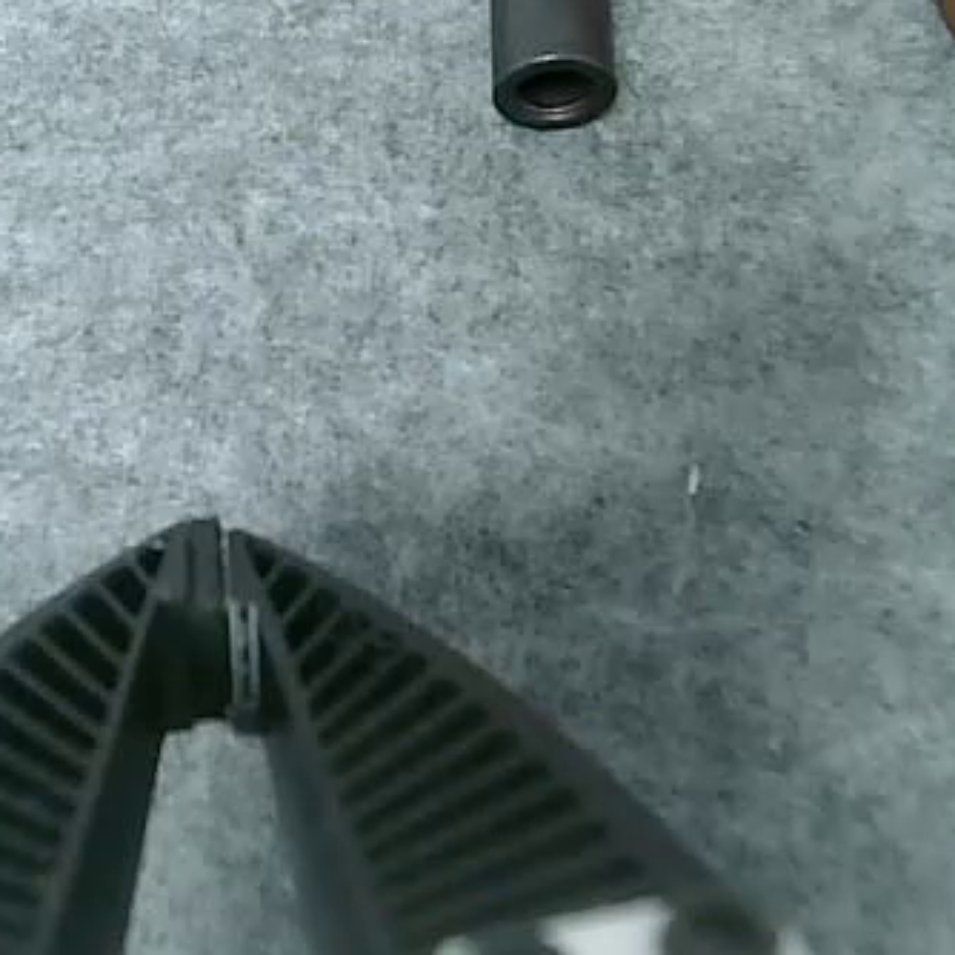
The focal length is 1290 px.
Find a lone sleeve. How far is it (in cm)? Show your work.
Pixel: (556, 1)
Edges: (490, 6), (610, 1)
Size in the image = √((610 - 490)² + (6 - 1)²) = 120 px
Real size ≈ 1.8 cm
Distance from the camera = focal length · real size / size in the image = 1290 · 1.8 / 120 = 19.4 cm
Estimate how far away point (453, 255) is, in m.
0.190
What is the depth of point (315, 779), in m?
0.093
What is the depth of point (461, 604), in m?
0.168
